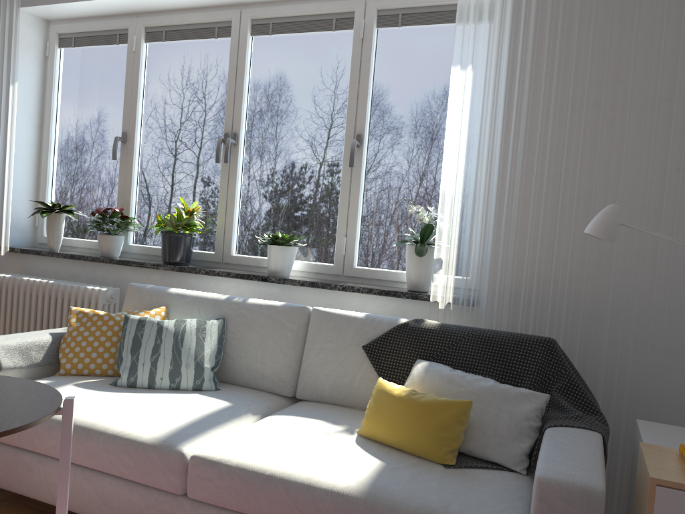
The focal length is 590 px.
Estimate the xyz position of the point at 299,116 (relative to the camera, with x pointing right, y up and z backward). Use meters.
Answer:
(-0.24, 0.84, -3.29)

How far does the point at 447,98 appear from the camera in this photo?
2973 mm

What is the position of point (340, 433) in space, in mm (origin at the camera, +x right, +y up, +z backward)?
(-6, -587, -2099)

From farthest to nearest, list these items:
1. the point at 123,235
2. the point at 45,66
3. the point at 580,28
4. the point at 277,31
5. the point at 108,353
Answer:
the point at 45,66
the point at 123,235
the point at 277,31
the point at 108,353
the point at 580,28

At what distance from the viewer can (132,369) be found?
8.09 feet

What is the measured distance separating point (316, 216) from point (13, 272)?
205cm

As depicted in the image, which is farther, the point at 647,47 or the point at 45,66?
the point at 45,66

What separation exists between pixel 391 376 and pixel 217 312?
0.90 metres

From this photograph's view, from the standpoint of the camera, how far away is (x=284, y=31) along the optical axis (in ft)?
10.8

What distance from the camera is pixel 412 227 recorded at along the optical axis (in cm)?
305

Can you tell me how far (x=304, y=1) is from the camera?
10.6 feet

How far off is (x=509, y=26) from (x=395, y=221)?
1.06 meters

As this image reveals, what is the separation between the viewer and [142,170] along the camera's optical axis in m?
3.71

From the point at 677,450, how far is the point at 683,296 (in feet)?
2.76

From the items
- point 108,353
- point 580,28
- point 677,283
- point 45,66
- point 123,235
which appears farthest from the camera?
point 45,66

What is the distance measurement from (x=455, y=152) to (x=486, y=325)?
0.77 meters

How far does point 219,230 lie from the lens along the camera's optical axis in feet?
11.3

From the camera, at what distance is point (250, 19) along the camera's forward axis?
3.37 m

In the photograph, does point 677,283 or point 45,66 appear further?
point 45,66

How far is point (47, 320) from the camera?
3.39 metres

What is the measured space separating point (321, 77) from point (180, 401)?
1.88m

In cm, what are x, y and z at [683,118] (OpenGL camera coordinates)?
(131, 57, -228)

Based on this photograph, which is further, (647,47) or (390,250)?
(390,250)
